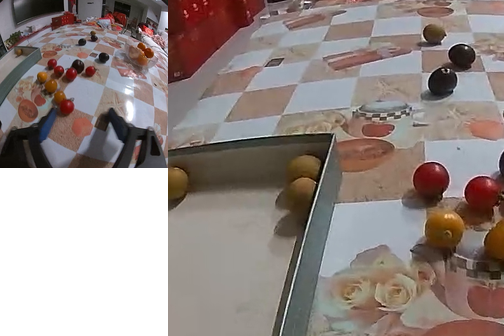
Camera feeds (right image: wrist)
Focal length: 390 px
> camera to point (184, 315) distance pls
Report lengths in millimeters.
Roughly 205 millimeters from the viewpoint.
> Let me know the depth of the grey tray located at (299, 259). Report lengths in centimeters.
Somewhere near 18.0 centimeters.
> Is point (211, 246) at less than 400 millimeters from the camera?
yes
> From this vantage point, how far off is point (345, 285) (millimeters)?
205 millimeters from the camera.
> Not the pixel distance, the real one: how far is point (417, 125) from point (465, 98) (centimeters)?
approx 6.0 centimeters
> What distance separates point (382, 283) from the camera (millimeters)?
The depth is 201 millimeters.
